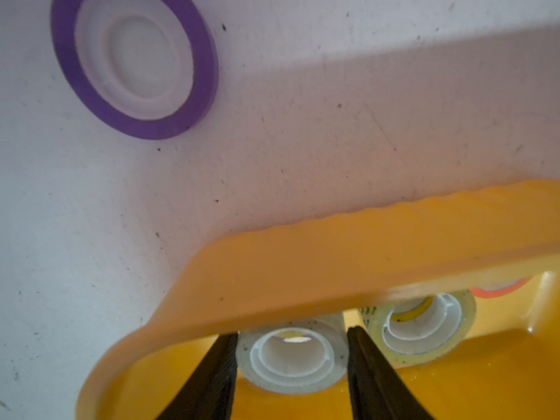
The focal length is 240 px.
Question: If I'm looking through this camera, how far away is the surface at (x=300, y=37), in centimetres? Number only.
Answer: 9

Question: Which of the purple tape roll at (x=133, y=65) and the surface at (x=482, y=307) is at the front, depth-wise?
Answer: purple tape roll at (x=133, y=65)

Question: In terms of depth, which comes first from the camera: the surface at (x=72, y=246) or the surface at (x=508, y=41)?
Answer: surface at (x=508, y=41)

Question: How far does the surface at (x=58, y=112) lie from the point of view of this shot, in centimetres? Number only.
Answer: 10

Question: please estimate depth for the surface at (x=369, y=96)
Measure in centimetres. Number only.
Answer: 10

Question: How far would I have to move to get from the purple tape roll at (x=133, y=65) to the surface at (x=58, y=112) in a straight line, in centimetres? Number only.
Answer: 4

